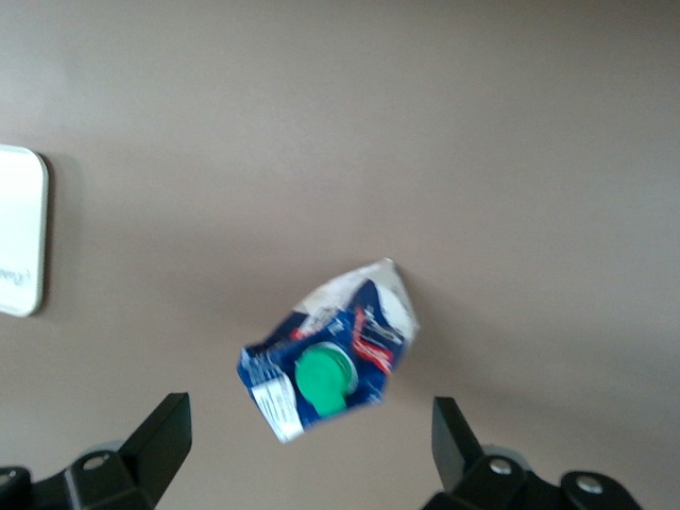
Give me the range from the camera to the green cap. Give it in inches.
=> About 8.9 inches.
Before I do anything, I need to know how wide the green cap is. Give it in inches.
=> About 1.3 inches.
